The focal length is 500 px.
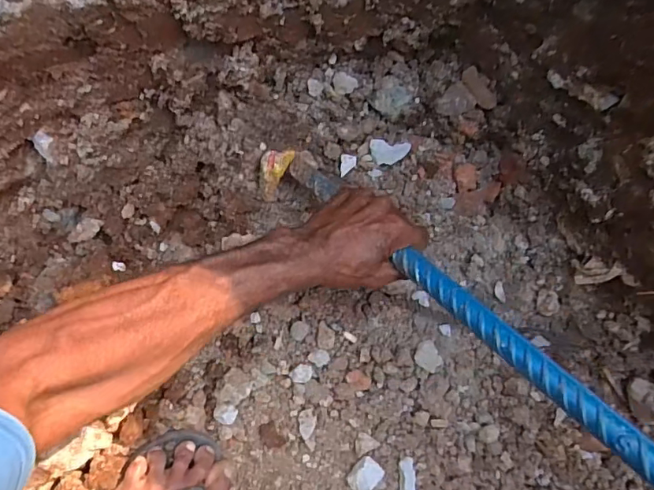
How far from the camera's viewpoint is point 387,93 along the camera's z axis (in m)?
0.568

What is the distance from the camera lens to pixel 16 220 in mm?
548

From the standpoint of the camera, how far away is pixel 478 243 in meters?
0.573

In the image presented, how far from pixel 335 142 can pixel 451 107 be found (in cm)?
13.6

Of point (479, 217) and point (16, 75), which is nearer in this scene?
point (16, 75)

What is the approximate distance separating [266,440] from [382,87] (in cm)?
42.5

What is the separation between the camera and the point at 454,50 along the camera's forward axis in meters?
0.551

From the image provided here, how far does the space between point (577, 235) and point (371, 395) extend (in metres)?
0.282

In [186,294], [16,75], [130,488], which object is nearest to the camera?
[186,294]

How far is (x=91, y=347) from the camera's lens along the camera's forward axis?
294mm

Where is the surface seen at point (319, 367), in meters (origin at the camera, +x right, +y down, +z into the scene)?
(-0.009, 0.143, 0.581)

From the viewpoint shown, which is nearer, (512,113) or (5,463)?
(5,463)

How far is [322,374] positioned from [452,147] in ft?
1.013

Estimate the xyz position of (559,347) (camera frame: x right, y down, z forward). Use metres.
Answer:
(0.257, 0.114, 0.550)

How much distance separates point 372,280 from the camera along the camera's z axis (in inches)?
17.46

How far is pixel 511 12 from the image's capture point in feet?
1.562

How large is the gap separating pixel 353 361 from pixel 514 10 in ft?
1.327

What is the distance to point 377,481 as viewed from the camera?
0.546 m

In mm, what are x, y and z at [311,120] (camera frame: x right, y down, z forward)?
(-17, -141, 563)

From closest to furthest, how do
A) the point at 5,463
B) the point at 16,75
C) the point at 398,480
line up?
the point at 5,463, the point at 16,75, the point at 398,480

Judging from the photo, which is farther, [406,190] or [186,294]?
[406,190]

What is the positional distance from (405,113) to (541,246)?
0.700 ft

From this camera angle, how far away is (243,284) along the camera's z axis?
37.6 cm
